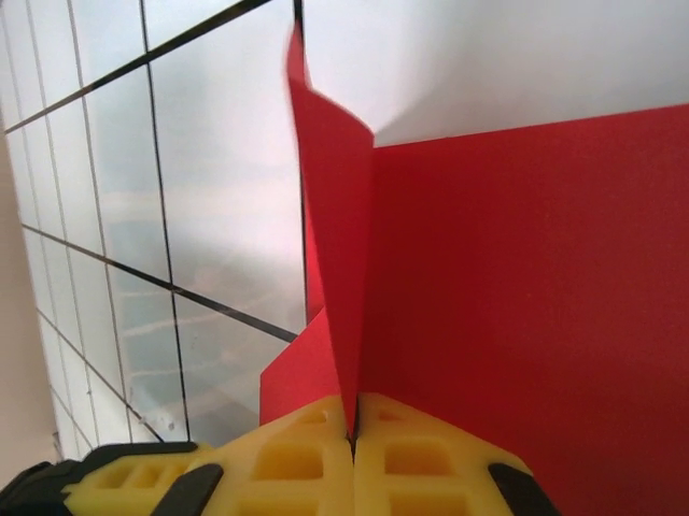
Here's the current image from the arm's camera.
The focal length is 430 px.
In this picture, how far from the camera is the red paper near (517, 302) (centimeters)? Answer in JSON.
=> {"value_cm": 8.0}
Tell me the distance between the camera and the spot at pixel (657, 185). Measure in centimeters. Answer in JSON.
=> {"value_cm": 6.2}
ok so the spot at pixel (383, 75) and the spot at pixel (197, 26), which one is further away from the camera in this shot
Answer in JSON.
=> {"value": "spot at pixel (197, 26)"}
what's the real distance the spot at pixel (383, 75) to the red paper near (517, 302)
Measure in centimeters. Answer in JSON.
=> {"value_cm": 5.6}
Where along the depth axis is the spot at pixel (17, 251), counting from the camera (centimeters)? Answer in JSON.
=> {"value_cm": 49.9}
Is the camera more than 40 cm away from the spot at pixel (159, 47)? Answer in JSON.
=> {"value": false}
